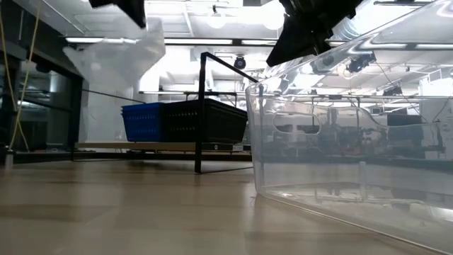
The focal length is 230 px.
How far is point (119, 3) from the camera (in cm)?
53.1
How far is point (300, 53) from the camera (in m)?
0.381
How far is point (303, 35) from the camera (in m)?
0.345
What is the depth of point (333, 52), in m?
0.413
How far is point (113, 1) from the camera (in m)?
0.477
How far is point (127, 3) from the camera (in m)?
0.550
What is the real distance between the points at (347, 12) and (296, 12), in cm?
7.6
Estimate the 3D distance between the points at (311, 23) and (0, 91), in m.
0.548
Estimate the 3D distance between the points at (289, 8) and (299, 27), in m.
0.100
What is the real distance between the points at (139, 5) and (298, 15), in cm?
40.8
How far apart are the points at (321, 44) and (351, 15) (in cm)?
5.9
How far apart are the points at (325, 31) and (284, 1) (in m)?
0.098
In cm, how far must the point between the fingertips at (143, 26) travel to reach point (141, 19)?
2.0
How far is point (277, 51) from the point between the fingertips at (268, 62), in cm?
2.5
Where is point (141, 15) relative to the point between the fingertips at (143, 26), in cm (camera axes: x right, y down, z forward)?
0.1, -1.9, -1.7
